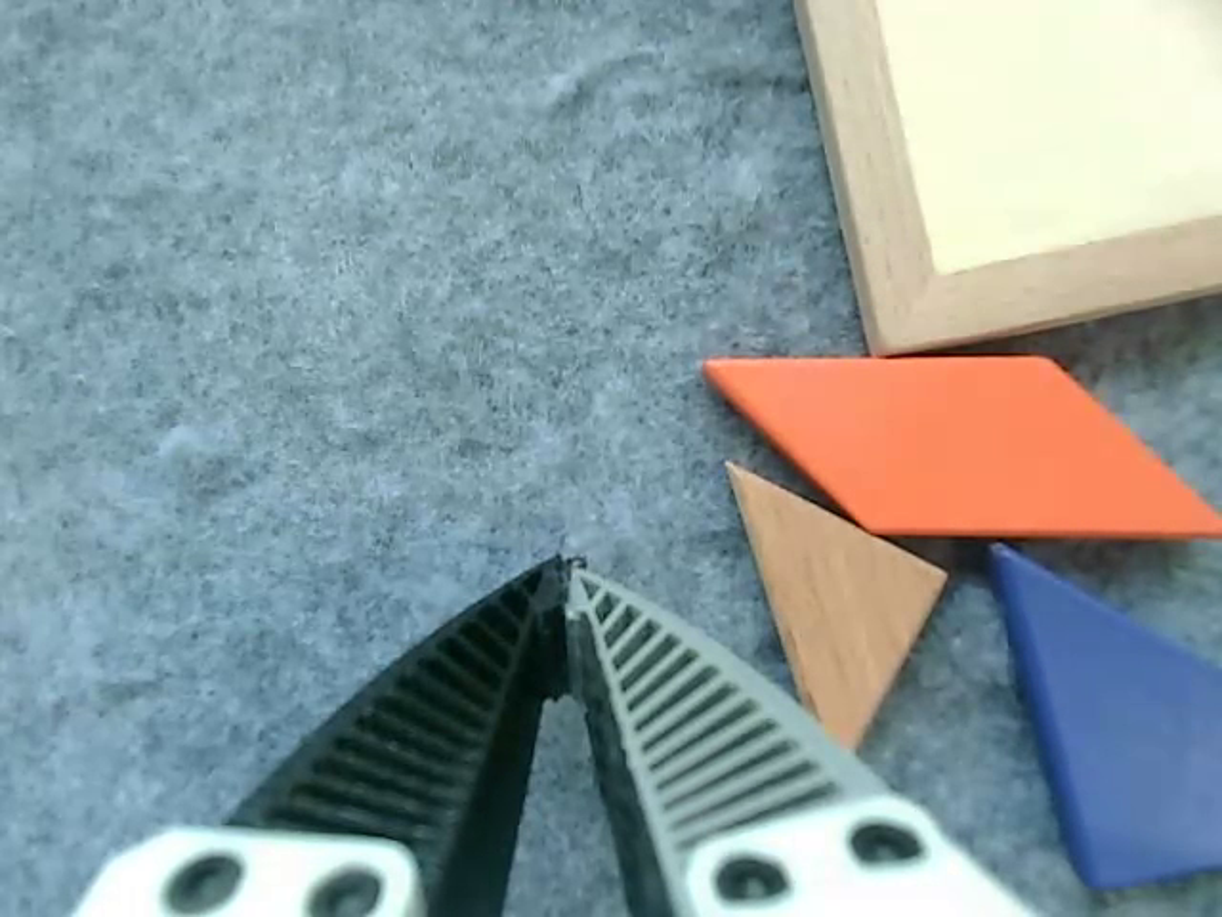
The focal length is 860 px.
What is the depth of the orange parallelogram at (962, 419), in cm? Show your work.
Physical size: about 2.5 cm
Edge pixels: (962, 356), (962, 535)
Size in the image = 535 - 356 = 179 px
Depth = focal length * physical size / size in the image = 860 * 2.5 / 179 = 12.0 cm
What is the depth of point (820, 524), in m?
0.12
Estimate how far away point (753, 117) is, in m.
0.14
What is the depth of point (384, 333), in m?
0.14
